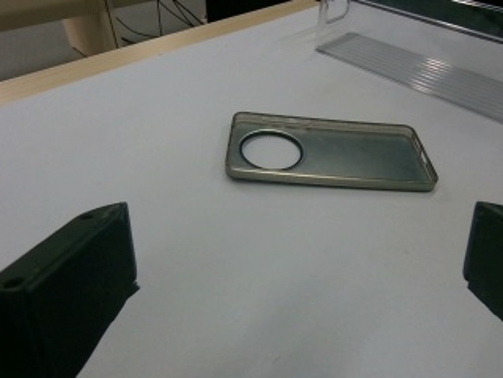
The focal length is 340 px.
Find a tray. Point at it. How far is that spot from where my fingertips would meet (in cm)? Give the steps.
Where the fingertips would meet: at (301, 212), depth ≈ 11.4 cm
Tray: at (356, 153), depth ≈ 29.6 cm
Ahead = object depth - fingertip depth = 29.6 - 11.4 = 18.2 cm
Right of the fingertips ≈ 6.3 cm
Down from the fingertips ≈ -3.9 cm
Total distance = √(ahead² + right² + down²) = √(18.2² + 6.3² + (-3.9)²) = 19.7 cm
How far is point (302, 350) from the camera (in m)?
0.17
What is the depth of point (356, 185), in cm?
26.8
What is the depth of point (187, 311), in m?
0.19
